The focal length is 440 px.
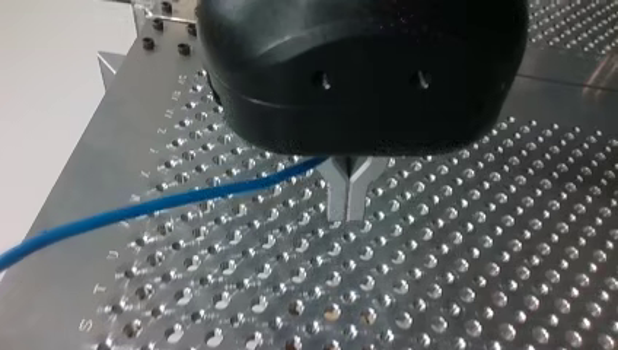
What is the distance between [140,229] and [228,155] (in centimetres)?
7.8

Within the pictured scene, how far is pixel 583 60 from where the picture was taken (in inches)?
18.16

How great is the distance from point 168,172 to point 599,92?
1.319 feet

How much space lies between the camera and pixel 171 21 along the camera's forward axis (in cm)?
39.7

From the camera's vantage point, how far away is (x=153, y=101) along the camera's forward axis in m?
0.33

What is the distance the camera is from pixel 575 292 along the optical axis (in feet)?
0.90

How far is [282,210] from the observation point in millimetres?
282

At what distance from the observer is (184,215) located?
269mm

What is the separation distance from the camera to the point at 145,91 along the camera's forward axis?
33.5 centimetres

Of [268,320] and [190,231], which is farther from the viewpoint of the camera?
[190,231]

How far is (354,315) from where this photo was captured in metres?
0.24

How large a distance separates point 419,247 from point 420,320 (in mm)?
49

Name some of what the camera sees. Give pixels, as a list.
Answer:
- blue cable (145,210)

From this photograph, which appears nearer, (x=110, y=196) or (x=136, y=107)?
(x=110, y=196)

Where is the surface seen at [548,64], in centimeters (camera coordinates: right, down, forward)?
(23.5, -12.4, 44.5)

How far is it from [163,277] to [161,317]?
2.2cm

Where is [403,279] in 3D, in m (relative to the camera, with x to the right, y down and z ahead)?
(0.053, 0.054, 0.263)

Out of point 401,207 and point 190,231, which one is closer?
point 190,231
